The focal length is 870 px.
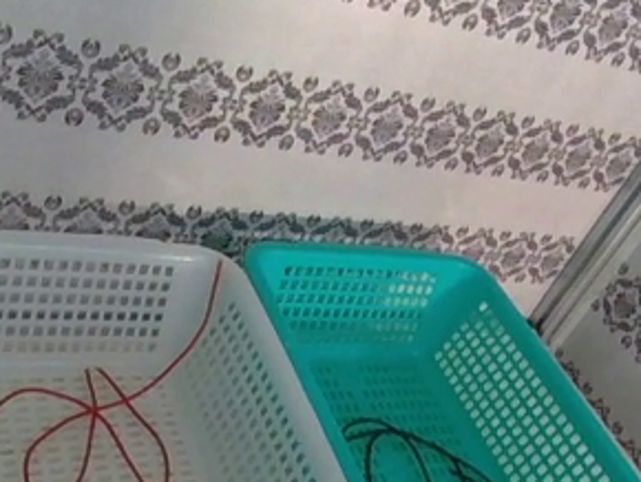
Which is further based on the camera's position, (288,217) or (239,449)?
(288,217)

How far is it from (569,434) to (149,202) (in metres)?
0.397

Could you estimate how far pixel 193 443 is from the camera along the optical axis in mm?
651

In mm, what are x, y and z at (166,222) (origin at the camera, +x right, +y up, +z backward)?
(-129, 15, -735)

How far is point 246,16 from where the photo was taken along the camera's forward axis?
2.108 feet

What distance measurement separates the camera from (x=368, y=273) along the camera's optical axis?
0.785 meters

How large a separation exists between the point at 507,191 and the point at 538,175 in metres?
0.035

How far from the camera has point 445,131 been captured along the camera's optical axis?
2.609 ft

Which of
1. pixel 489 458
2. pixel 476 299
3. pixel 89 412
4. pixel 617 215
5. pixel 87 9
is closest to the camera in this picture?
pixel 87 9

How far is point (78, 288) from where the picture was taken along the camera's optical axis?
0.647 metres

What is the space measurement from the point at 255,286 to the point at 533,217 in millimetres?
371

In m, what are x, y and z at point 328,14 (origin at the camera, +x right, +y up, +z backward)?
(0.006, 0.169, -0.668)

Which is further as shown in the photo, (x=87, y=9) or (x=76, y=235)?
(x=76, y=235)

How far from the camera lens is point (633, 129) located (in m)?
0.893

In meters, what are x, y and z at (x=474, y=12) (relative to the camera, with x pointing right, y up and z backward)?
(0.124, 0.184, -0.720)

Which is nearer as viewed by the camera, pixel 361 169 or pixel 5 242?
pixel 5 242

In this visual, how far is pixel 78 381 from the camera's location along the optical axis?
65.9 cm

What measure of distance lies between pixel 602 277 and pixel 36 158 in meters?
0.638

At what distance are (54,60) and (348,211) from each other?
12.25 inches

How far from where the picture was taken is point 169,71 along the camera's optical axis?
645mm

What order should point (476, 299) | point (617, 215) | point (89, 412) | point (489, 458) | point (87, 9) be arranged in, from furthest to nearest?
point (617, 215), point (476, 299), point (489, 458), point (89, 412), point (87, 9)

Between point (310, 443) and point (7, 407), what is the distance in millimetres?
223

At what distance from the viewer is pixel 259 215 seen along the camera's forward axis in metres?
0.772
